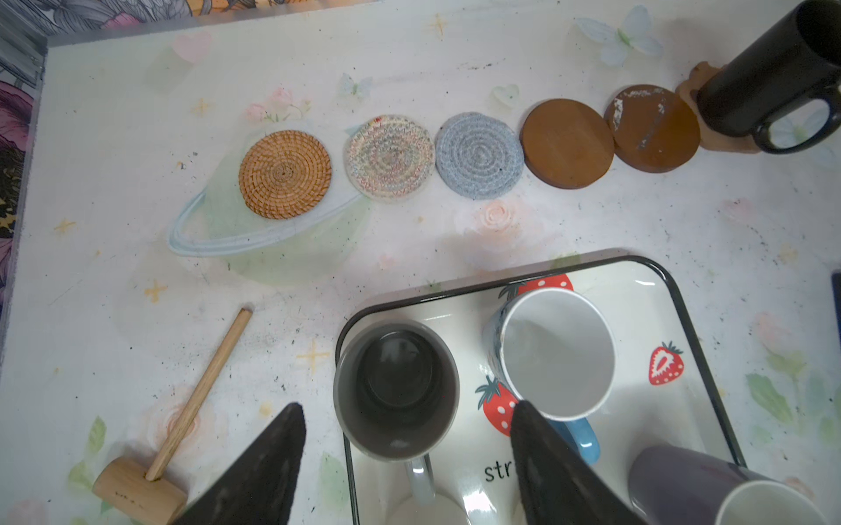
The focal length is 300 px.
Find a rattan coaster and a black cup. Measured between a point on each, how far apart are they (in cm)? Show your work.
Rattan coaster: at (284, 168), depth: about 34.9 cm
Black cup: at (760, 99), depth: about 31.4 cm
Difference in the image plane: about 52.5 cm
Depth difference = 34.9 - 31.4 = 3.5 cm
Total distance = sqrt(difference in the image plane^2 + depth difference^2) = sqrt(52.5^2 + 3.5^2) = 52.6 cm
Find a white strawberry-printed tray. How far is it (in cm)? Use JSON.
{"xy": [661, 405], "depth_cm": 29.0}
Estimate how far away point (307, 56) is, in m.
0.394
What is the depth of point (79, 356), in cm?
30.2
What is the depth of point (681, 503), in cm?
22.2
